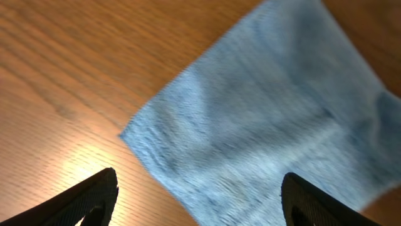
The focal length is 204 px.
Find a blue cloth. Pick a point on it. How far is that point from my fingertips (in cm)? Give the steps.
Where the fingertips would meet: pixel (198, 187), depth ~ 9.5 cm
Blue cloth: pixel (263, 113), depth ~ 21.2 cm
Forward = object depth - fingertip depth = 21.2 - 9.5 = 11.7 cm
Right of the fingertips ~ 6.8 cm
Down from the fingertips ~ -3.4 cm
Straight-line distance = sqrt(forward**2 + right**2 + down**2) = sqrt(11.7**2 + 6.8**2 + (-3.4)**2) = 14.0 cm
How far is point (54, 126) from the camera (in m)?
0.198
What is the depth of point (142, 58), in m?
0.201
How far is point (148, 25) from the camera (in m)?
0.200
